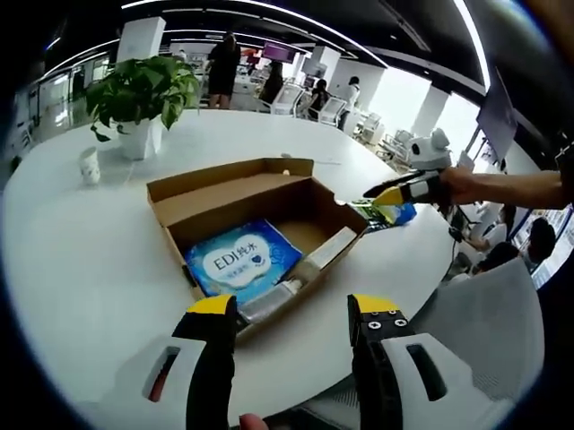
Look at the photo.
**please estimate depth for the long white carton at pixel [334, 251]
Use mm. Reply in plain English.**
The camera is separated from the long white carton at pixel [334, 251] by 284 mm.

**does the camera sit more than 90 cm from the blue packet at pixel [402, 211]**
No

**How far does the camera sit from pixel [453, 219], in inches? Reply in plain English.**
From the viewpoint of this photo, pixel [453, 219] is 61.3 in away.

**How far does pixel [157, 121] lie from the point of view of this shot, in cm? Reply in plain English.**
Measured from the camera, pixel [157, 121] is 37.2 cm away.

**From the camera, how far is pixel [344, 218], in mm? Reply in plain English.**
Relative to the camera, pixel [344, 218] sits at a depth of 358 mm.

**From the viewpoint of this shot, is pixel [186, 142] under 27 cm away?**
No

